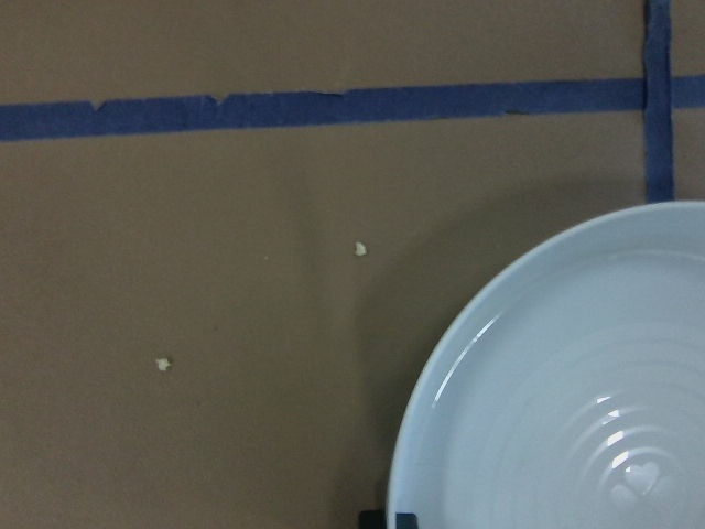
### what is distance of the spot at pixel (381, 271) to the camera
(A) 217 mm
(B) 154 mm
(C) 109 mm
(D) 305 mm
(B)

### Tell me the distance from the viewpoint to the spot at pixel (21, 121).
(A) 97 mm
(B) 143 mm
(B)

### How far off is the spot at pixel (552, 407) from whoever took this picture?
(A) 239 mm
(B) 155 mm
(B)

### what depth is the spot at pixel (552, 335) at
(A) 268 mm
(B) 469 mm
(C) 153 mm
(C)

### what is distance of the spot at pixel (615, 166) to the camera
(A) 726 mm
(B) 441 mm
(C) 162 mm
(D) 267 mm
(C)

